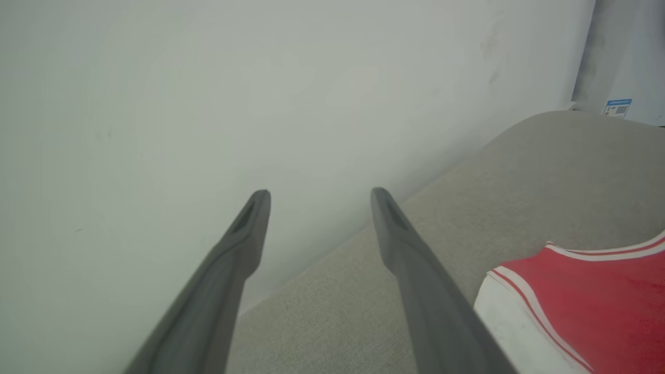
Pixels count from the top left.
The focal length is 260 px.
Tell me: pixel (x=574, y=233) or pixel (x=254, y=173), which is nearer the camera? Use a full sentence. Pixel (x=574, y=233) and pixel (x=254, y=173) differ in depth, and the closer of them is pixel (x=574, y=233).
Tell me the distance between the camera and pixel (x=495, y=191). Use a full sentence. In this image, the depth of pixel (x=495, y=191) is roughly 37.3 centimeters.
When you look at this picture and think about how far things are from the camera, which would you say is nearer, pixel (x=477, y=88) or pixel (x=257, y=84)? Use a full sentence. Between pixel (x=477, y=88) and pixel (x=257, y=84), the lens is nearest to pixel (x=257, y=84).
Tell me how far into the scene pixel (x=370, y=148) sits, measured from the camera. Tell me briefly. The range from the camera to pixel (x=370, y=148) is 49.6 centimeters.
Judging from the image, how far is pixel (x=294, y=41) from pixel (x=257, y=84)? Tell me briefly. The 3D distance between pixel (x=294, y=41) and pixel (x=257, y=84) comes to 8.0 centimeters.
